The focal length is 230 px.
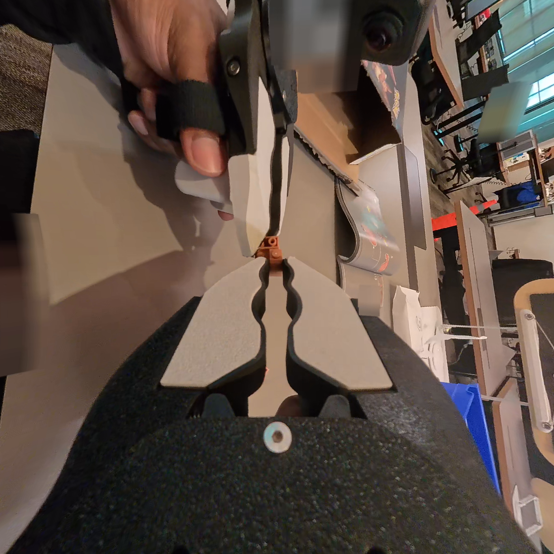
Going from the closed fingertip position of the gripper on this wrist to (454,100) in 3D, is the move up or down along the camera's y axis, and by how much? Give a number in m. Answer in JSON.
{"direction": "up", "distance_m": 1.604}

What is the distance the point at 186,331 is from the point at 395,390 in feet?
0.22

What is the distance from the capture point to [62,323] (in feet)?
0.48

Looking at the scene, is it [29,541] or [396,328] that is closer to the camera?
[29,541]

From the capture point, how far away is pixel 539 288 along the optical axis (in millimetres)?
459

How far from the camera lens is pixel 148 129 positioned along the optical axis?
16.2 centimetres

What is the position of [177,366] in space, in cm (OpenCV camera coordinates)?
(-2.9, 2.6, 6.8)

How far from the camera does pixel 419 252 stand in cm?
55.7

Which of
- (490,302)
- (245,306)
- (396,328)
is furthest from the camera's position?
(490,302)

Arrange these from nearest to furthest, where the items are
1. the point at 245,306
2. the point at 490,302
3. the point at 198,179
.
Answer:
the point at 245,306 → the point at 198,179 → the point at 490,302

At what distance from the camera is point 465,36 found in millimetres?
3733

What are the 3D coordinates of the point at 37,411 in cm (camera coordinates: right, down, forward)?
(-13.8, 7.8, 13.4)

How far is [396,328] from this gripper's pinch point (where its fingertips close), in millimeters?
362

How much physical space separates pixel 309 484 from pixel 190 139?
0.14m

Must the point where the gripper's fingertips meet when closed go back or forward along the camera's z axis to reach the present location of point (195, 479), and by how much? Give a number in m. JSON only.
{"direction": "back", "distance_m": 0.100}

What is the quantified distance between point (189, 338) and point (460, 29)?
6.09 m

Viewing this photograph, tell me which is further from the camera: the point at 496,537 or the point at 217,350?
the point at 217,350

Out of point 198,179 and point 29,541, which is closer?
point 29,541

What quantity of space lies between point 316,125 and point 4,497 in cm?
45.3

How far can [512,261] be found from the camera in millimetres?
2499

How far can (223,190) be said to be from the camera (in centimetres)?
13.6

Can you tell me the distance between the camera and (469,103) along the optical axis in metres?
4.73

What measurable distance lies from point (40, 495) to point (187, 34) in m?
0.26

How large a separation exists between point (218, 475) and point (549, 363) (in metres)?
0.65

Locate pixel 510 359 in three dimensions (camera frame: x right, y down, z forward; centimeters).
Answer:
(285.9, 101.3, 284.8)

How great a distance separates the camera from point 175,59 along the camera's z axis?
12.0 cm

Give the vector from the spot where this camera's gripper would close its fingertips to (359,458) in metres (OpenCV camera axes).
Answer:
(0.017, 0.046, -0.097)
